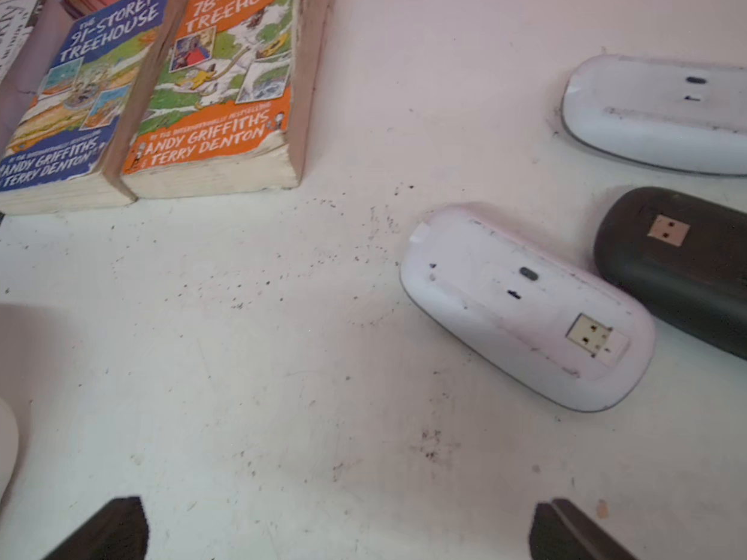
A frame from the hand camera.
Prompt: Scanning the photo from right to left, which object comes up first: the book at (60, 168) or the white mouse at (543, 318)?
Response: the white mouse

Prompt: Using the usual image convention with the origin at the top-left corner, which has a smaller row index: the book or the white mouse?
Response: the book

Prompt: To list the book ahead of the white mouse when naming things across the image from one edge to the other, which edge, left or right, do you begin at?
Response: left

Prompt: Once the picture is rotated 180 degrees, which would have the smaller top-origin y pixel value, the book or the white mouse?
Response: the white mouse

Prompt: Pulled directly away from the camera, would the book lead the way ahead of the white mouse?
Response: yes

